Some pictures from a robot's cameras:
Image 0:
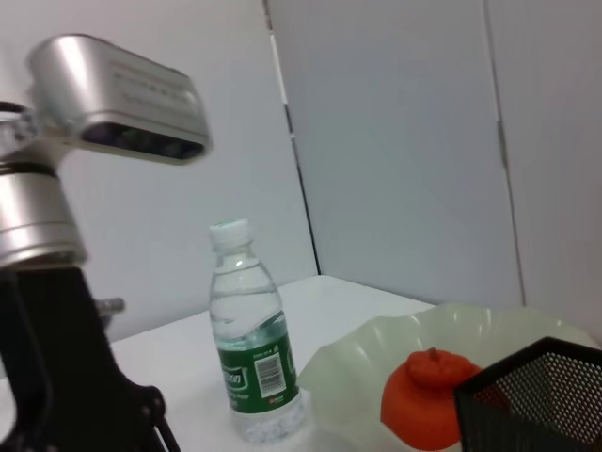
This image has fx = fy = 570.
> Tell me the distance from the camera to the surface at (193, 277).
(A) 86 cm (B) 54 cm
(A) 86 cm
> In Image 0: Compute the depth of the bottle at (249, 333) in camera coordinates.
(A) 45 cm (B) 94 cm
(A) 45 cm
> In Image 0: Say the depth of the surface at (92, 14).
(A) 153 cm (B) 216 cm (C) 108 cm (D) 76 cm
(D) 76 cm
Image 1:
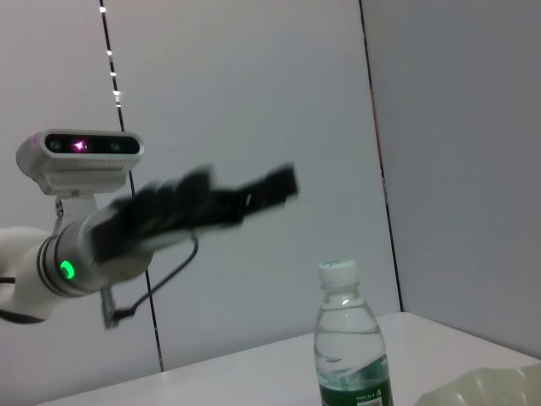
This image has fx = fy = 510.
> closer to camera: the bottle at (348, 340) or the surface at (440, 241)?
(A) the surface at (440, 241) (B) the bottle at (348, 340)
(B) the bottle at (348, 340)
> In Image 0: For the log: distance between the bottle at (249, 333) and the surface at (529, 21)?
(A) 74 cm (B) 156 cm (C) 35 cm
(C) 35 cm
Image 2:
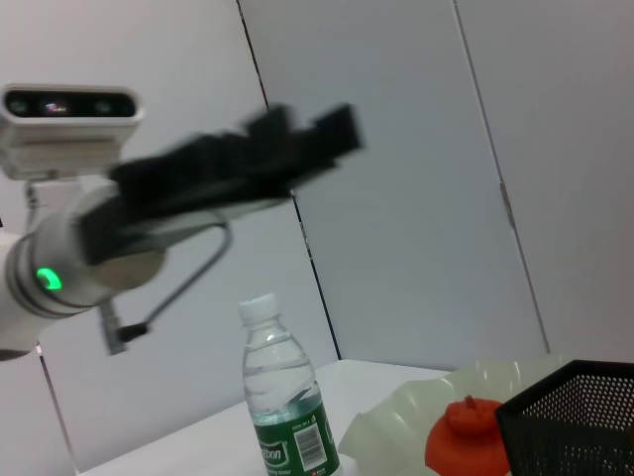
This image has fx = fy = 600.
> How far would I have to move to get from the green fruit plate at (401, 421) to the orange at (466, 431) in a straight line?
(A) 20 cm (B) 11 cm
(B) 11 cm
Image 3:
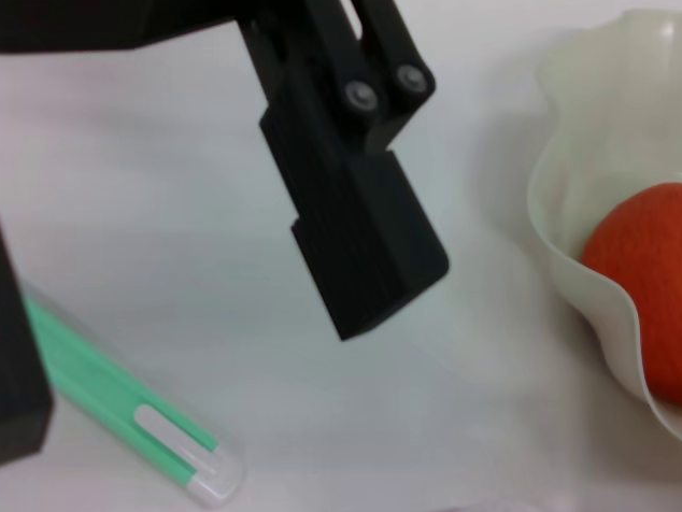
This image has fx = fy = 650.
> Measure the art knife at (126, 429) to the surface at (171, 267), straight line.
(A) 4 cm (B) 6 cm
(B) 6 cm
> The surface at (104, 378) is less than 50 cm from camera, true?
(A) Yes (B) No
(A) Yes
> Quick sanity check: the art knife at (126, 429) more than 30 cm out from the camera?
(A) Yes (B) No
(B) No
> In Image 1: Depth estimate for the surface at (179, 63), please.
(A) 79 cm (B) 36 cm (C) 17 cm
(A) 79 cm
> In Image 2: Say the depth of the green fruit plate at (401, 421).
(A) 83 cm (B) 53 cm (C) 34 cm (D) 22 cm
(B) 53 cm
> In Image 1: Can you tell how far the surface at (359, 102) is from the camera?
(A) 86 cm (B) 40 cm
(A) 86 cm
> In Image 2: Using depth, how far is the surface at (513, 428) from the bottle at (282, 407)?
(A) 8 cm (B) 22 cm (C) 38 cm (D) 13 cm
(B) 22 cm
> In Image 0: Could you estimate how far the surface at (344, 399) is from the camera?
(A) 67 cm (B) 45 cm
(B) 45 cm
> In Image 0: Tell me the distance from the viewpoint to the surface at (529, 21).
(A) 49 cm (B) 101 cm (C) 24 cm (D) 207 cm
(A) 49 cm
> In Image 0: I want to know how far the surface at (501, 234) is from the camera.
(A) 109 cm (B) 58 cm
(B) 58 cm
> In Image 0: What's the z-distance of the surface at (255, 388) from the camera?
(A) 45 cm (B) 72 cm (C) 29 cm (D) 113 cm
(A) 45 cm
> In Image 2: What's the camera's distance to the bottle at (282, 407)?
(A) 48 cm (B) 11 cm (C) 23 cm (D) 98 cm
(A) 48 cm
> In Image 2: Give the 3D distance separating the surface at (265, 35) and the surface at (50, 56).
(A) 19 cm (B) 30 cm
(B) 30 cm
